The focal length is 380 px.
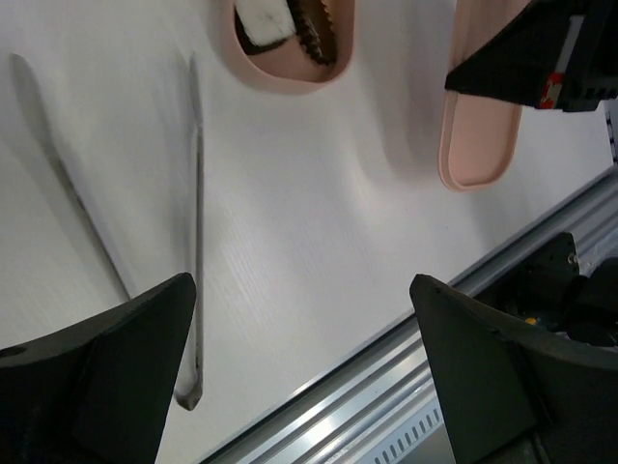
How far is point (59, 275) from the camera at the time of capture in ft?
0.882

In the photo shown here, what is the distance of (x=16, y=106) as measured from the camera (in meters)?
0.248

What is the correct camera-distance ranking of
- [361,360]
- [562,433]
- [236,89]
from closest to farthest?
[562,433] → [236,89] → [361,360]

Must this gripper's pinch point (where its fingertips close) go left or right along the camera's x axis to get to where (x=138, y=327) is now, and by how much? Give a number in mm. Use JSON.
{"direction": "left", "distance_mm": 44}

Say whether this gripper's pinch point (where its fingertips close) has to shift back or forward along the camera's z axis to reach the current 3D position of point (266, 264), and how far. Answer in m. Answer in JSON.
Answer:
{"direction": "forward", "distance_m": 0.184}

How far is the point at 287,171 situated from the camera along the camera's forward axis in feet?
1.090

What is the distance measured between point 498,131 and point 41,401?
378 mm

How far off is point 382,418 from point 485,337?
1.193 feet

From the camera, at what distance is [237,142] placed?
311mm

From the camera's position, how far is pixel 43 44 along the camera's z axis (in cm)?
25.1

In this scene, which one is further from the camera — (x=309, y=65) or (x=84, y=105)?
(x=309, y=65)

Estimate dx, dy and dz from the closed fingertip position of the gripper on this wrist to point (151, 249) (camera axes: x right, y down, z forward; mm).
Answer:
(-122, -8, 143)

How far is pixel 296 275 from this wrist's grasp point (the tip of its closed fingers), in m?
0.199

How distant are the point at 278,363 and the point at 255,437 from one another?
7.2 cm

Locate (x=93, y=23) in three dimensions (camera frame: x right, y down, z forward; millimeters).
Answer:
(-152, -148, 261)

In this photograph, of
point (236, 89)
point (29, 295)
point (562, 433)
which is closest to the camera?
point (562, 433)

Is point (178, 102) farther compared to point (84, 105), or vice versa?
point (178, 102)

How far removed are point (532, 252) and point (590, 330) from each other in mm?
131

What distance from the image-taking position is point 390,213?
1.256 feet

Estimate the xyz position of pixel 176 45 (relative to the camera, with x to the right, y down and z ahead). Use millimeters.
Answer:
(-102, -144, 284)

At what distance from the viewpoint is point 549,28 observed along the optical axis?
22.8 centimetres

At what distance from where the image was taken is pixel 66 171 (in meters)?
0.264

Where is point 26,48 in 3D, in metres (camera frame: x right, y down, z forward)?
(-0.188, -0.124, 0.247)

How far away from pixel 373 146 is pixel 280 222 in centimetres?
11.9

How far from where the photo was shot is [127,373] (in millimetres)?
94

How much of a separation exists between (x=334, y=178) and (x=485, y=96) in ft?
0.461

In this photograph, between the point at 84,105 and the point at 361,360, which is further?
the point at 361,360
